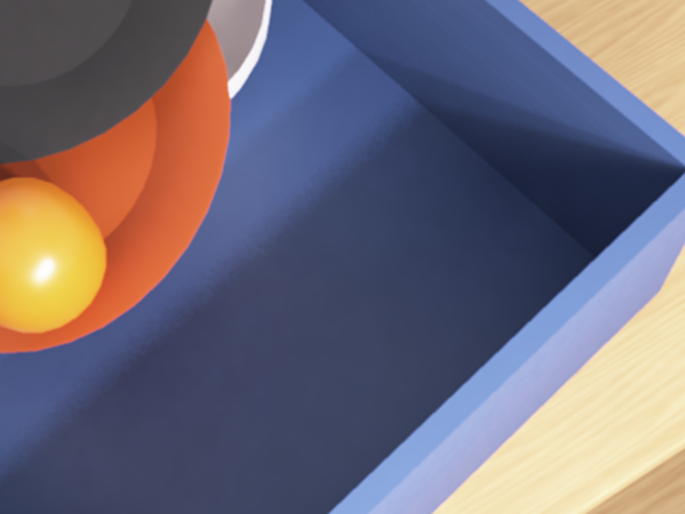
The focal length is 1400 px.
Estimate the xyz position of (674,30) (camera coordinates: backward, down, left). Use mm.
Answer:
(-924, -148, -217)

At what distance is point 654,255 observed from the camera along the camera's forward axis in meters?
0.730

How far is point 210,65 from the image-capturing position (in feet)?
2.497

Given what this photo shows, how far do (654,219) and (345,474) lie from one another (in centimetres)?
24.3

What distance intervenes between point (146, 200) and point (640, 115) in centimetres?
26.6

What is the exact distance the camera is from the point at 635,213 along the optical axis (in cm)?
77.8

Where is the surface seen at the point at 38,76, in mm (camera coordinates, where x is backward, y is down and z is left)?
(-779, -101, 170)

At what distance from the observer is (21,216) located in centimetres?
69.3

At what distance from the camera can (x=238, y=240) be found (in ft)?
2.856

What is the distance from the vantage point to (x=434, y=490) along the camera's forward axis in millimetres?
746

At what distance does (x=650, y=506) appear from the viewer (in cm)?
159.4

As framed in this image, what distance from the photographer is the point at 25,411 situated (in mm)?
831

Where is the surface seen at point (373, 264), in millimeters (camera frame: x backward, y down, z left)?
(-863, 4, -19)

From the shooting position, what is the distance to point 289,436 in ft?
2.699
